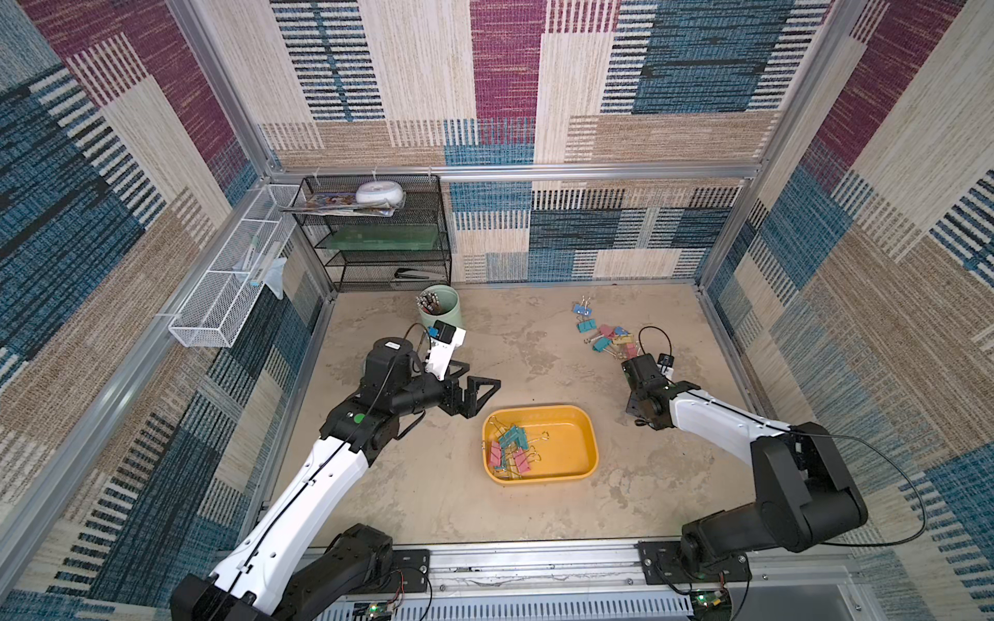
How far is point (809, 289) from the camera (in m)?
0.847
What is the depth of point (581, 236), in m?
1.146
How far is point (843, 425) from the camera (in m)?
0.768
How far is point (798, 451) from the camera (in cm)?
49.6
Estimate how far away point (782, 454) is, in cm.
45.6
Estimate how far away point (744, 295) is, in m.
1.072
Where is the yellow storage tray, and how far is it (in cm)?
(570, 452), 89.1 cm
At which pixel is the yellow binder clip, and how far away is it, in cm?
(513, 472), 84.7 cm
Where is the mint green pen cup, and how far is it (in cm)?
(449, 313), 96.3 cm
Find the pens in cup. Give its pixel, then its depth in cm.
(428, 301), 95.4 cm
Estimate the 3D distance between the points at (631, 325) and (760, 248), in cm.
37.1
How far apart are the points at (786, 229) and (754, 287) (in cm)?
17.6
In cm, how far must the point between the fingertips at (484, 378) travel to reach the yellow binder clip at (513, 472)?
25.9
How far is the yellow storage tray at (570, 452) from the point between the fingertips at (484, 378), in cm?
31.6
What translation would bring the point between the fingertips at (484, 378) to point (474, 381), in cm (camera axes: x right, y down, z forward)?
-1.0, -0.8, -10.1
